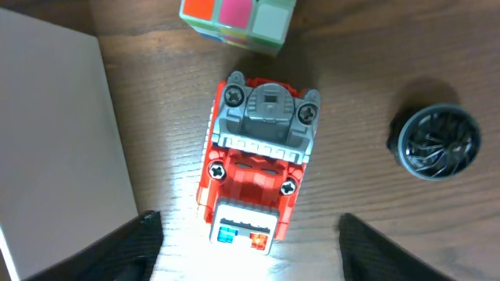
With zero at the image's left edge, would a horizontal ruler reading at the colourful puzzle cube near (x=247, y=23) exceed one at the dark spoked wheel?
No
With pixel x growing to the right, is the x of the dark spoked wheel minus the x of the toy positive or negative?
Positive
